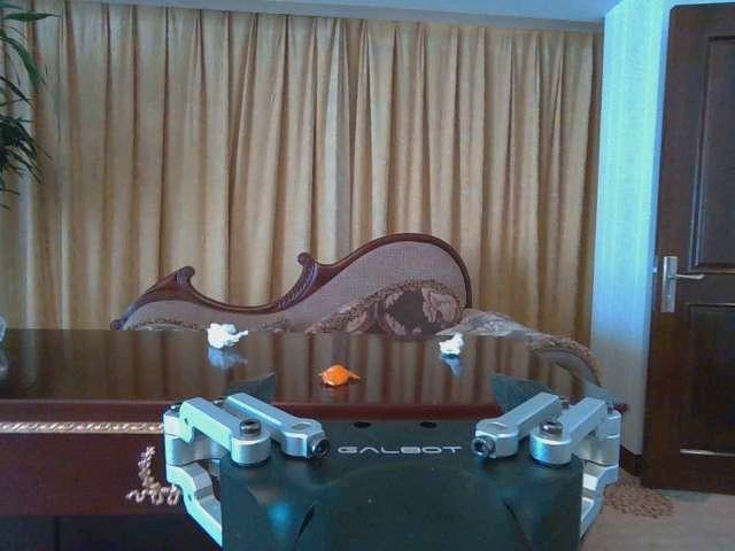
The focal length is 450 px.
Is the spot at pixel <157, 184> in excess of 21 ft from the lens? Answer yes or no.
No
For this image, determine the depth of the spot at pixel <432, 188>. [feet] Round it. Number only.
9
Depth reading at the spot at pixel <264, 188> (feet)? Round it. Number only.
9
